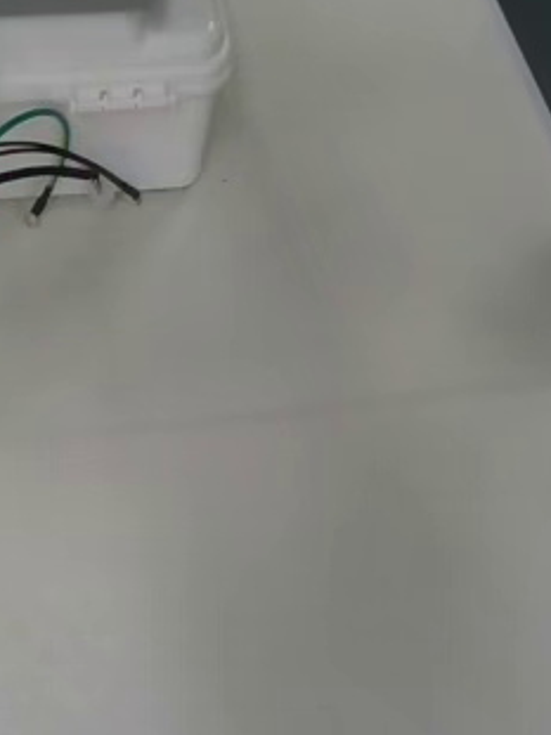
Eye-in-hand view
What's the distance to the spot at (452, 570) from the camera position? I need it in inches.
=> Roughly 17.3 inches from the viewpoint.
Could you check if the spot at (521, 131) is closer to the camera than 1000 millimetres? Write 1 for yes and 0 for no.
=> 1
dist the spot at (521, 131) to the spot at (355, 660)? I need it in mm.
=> About 347 millimetres.
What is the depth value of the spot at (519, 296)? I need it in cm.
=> 52.0 centimetres, roughly.
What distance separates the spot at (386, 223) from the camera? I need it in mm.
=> 531 millimetres.
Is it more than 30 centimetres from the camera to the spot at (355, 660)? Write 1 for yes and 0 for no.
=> 1
